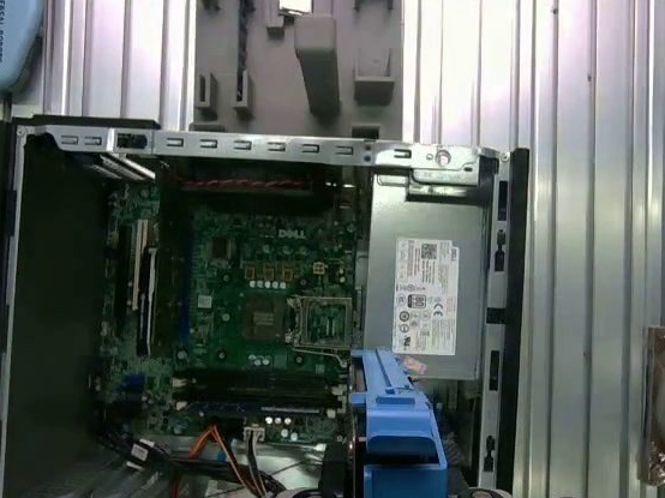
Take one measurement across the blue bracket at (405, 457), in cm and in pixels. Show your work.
Real size ~ 2.0 cm
Endpoints: (366, 461), (443, 454)
Size in the image = sqrt((443 - 366)**2 + (461 - 454)**2) = 77 px
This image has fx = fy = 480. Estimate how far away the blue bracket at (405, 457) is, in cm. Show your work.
Distance = focal length * real size / size in the image = 480 * 2.0 / 77 = 12.5 cm
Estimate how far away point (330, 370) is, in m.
0.46
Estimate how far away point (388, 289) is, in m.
0.32
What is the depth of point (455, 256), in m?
0.32
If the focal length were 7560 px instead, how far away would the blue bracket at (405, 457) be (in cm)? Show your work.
Distance = focal length * real size / size in the image = 7560 * 2.0 / 77 = 196.4 cm
